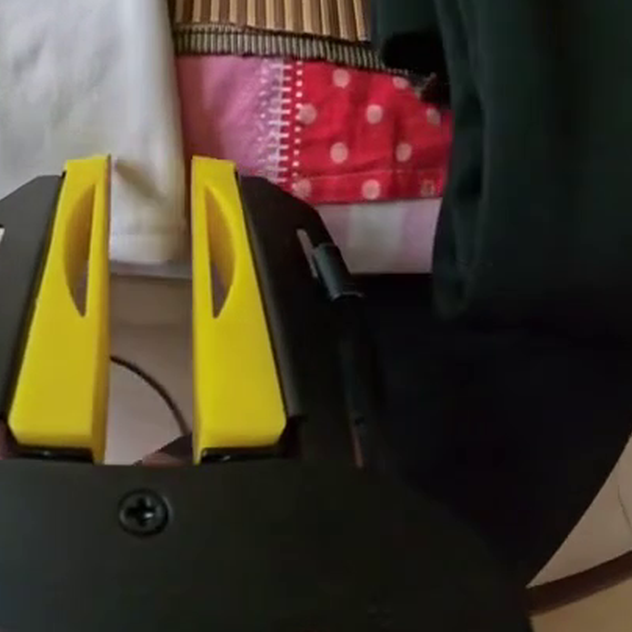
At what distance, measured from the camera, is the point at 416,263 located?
18.9 cm

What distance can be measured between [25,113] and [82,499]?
163 mm

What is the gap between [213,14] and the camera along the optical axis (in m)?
0.14

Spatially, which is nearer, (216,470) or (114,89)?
(216,470)

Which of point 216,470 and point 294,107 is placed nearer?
point 216,470

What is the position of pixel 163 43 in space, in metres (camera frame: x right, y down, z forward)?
(-0.053, -0.103, 0.137)

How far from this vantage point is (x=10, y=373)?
0.197 feet

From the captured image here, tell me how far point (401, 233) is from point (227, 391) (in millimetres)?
126

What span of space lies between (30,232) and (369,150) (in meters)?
0.13

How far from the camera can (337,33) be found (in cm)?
15.4

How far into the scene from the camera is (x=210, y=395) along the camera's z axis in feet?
0.23

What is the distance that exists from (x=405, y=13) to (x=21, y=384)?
13.1 cm

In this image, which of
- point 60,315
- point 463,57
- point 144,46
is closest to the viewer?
point 60,315

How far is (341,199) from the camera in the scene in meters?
0.17

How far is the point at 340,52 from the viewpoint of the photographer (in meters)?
0.15

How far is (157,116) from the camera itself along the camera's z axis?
0.454 feet

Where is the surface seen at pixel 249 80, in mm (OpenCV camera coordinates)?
(-22, -90, 152)

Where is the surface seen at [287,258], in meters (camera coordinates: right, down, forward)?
(-0.006, -0.012, 0.092)

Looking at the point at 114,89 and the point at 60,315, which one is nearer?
the point at 60,315

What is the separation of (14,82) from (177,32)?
76mm

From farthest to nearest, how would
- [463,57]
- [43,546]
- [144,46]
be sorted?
[144,46]
[463,57]
[43,546]

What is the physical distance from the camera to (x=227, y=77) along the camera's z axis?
15.1cm

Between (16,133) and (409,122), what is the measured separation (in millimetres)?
164
